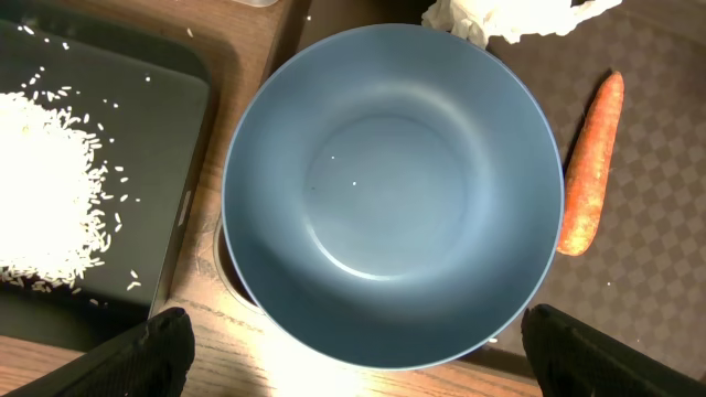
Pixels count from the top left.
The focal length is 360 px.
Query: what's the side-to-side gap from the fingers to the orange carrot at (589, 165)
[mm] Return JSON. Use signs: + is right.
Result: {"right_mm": 161}
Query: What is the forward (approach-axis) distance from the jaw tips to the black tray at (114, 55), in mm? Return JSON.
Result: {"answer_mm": 178}
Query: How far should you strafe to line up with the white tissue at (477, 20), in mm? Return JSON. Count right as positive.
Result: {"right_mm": 80}
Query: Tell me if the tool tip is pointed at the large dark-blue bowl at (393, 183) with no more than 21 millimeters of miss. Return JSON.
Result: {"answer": false}
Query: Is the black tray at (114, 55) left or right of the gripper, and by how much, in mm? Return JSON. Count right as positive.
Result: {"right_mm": -157}
